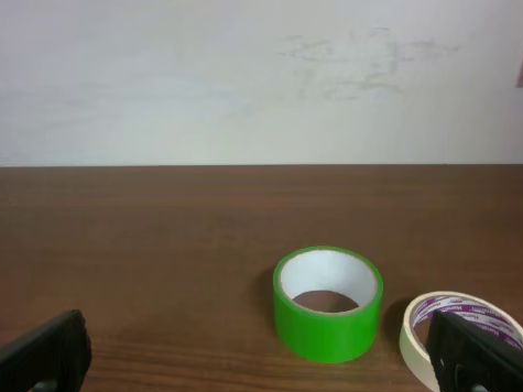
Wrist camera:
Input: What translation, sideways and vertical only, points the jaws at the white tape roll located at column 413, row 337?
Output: 11.6 cm right; 13.9 cm down
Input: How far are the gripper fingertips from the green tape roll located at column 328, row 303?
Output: 26.2 cm
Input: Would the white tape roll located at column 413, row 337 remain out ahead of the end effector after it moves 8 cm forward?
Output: Yes
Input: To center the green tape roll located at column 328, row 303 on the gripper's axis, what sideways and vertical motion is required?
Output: 6.3 cm right; 16.2 cm down
